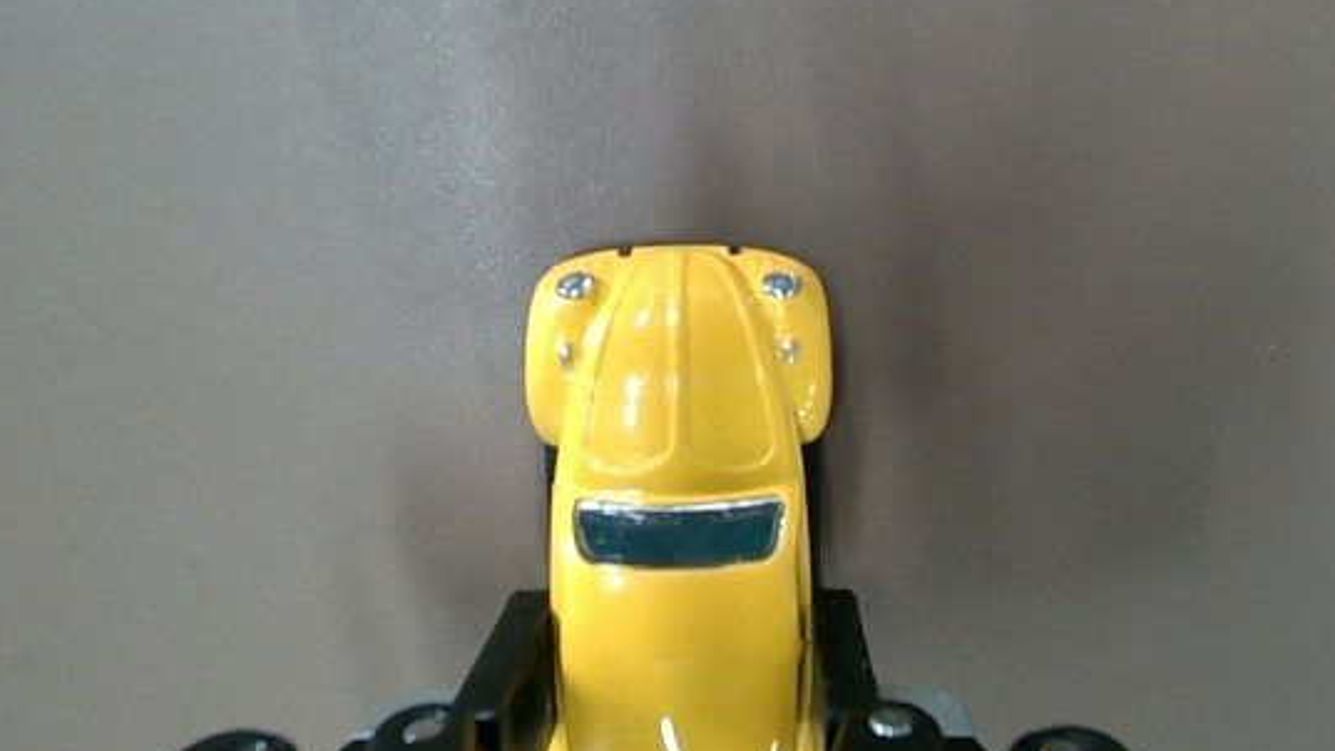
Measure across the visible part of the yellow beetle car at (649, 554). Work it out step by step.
True span ≈ 3.7 cm
Endpoints: (550, 554), (809, 554)
Span in pixels = 809 - 550 = 259 px
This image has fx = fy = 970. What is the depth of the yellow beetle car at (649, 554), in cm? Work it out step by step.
Depth = focal length × true span / span in pixels = 970 × 3.7 / 259 = 13.9 cm
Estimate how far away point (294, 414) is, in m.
0.163
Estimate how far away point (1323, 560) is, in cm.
17.2
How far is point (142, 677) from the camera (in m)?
0.169
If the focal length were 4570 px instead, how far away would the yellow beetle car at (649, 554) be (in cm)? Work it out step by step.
Depth = focal length × true span / span in pixels = 4570 × 3.7 / 259 = 65.3 cm
